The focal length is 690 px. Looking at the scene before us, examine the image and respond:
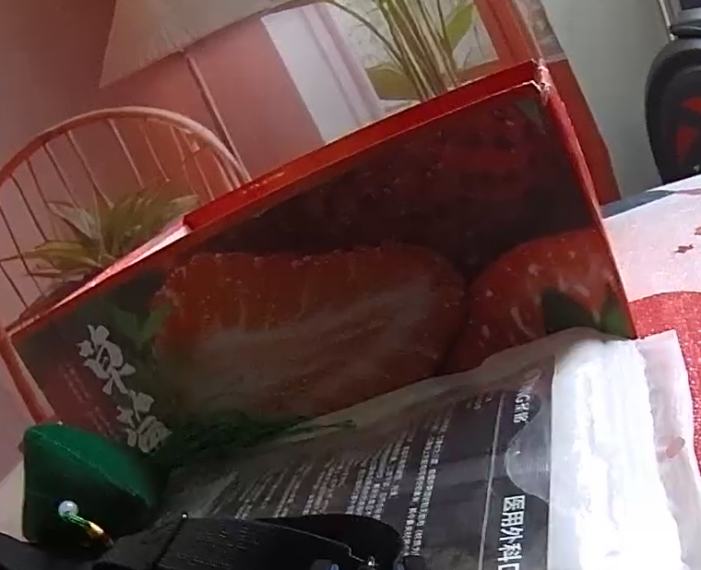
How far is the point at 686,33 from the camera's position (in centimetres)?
100.6

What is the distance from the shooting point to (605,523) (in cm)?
16.4

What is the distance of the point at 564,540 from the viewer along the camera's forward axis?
160 millimetres

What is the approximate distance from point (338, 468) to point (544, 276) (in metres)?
0.111

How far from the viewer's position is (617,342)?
0.261 m

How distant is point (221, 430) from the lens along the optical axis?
337mm

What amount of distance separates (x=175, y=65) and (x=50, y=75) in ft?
0.556

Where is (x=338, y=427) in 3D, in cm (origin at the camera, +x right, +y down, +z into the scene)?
(-0.6, 6.2, 29.6)

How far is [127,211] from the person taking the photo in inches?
34.98

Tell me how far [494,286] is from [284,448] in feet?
0.378

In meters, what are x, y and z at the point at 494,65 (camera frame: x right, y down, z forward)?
(0.203, -0.322, 0.948)

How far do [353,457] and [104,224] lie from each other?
0.727m

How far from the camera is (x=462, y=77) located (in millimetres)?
943

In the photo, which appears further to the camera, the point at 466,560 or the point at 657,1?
the point at 657,1

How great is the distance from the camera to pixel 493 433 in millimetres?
217

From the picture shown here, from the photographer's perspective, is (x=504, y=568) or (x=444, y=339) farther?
(x=444, y=339)

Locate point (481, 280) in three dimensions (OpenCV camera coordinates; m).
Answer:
(0.052, -0.002, 0.275)

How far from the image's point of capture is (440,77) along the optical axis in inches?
36.90

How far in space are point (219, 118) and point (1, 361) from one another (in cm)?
44.7

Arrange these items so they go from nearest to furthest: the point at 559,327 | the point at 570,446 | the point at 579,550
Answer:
the point at 579,550, the point at 570,446, the point at 559,327

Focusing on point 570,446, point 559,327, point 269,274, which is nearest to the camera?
point 570,446

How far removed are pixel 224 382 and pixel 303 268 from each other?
7.4 centimetres

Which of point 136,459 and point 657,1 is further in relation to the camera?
point 657,1
